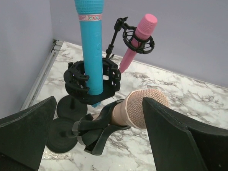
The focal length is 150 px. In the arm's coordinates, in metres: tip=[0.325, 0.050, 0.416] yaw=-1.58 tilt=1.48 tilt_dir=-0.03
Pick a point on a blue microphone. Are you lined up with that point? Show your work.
Blue microphone: pixel (90, 46)
Going straight down, the gripper lands at: (86, 133)
Error right in the picture ≈ -0.010 m, after correcting for the viewing angle (in raw pixels, the point is right of the landing spot)
Error up in the picture ≈ 0.114 m
Picture right, in the arm's axes = (cos(yaw), sin(yaw)) = (cos(-1.58), sin(-1.58)) = (-0.009, -1.000)
Picture up, in the arm's axes = (-sin(yaw), cos(yaw)) = (1.000, -0.009)
Move = error right * picture right + error up * picture up = -0.010 * (-0.009, -1.000) + 0.114 * (1.000, -0.009) = (0.114, 0.009) m
Target = tip + move = (0.325, 0.050) + (0.114, 0.009) = (0.439, 0.059) m
Length of the move = sqrt(0.114^2 + 0.009^2) = 0.114 m
Lined up (within 0.02 m)? 0.114 >= 0.02, so no
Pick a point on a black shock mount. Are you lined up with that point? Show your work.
Black shock mount: pixel (77, 85)
Going straight down, the gripper lands at: (86, 133)
Error right in the picture ≈ -0.024 m
Error up in the picture ≈ 0.068 m
Picture right, in the arm's axes = (cos(yaw), sin(yaw)) = (cos(-1.58), sin(-1.58)) = (-0.009, -1.000)
Picture up, in the arm's axes = (-sin(yaw), cos(yaw)) = (1.000, -0.009)
Move = error right * picture right + error up * picture up = -0.024 * (-0.009, -1.000) + 0.068 * (1.000, -0.009) = (0.068, 0.023) m
Target = tip + move = (0.325, 0.050) + (0.068, 0.023) = (0.393, 0.073) m
Length of the move = sqrt(0.068^2 + 0.023^2) = 0.072 m
Lined up (within 0.02 m)? 0.072 >= 0.02, so no
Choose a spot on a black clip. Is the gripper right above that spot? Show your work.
Black clip: pixel (97, 125)
Going straight down, the gripper lands at: (86, 133)
Error right in the picture ≈ 0.016 m
Error up in the picture ≈ 0.010 m
Picture right, in the arm's axes = (cos(yaw), sin(yaw)) = (cos(-1.58), sin(-1.58)) = (-0.009, -1.000)
Picture up, in the arm's axes = (-sin(yaw), cos(yaw)) = (1.000, -0.009)
Move = error right * picture right + error up * picture up = 0.016 * (-0.009, -1.000) + 0.010 * (1.000, -0.009) = (0.010, -0.016) m
Target = tip + move = (0.325, 0.050) + (0.010, -0.016) = (0.335, 0.034) m
Length of the move = sqrt(0.010^2 + (-0.016)^2) = 0.019 m
Lined up (within 0.02 m)? 0.019 < 0.02, so yes
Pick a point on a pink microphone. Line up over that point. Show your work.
Pink microphone: pixel (145, 26)
Going straight down, the gripper lands at: (86, 133)
Error right in the picture ≈ 0.129 m
Error up in the picture ≈ 0.265 m
Picture right, in the arm's axes = (cos(yaw), sin(yaw)) = (cos(-1.58), sin(-1.58)) = (-0.009, -1.000)
Picture up, in the arm's axes = (-sin(yaw), cos(yaw)) = (1.000, -0.009)
Move = error right * picture right + error up * picture up = 0.129 * (-0.009, -1.000) + 0.265 * (1.000, -0.009) = (0.264, -0.131) m
Target = tip + move = (0.325, 0.050) + (0.264, -0.131) = (0.589, -0.081) m
Length of the move = sqrt(0.264^2 + (-0.131)^2) = 0.295 m
Already lined up (within 0.02 m)? 0.295 >= 0.02, so no
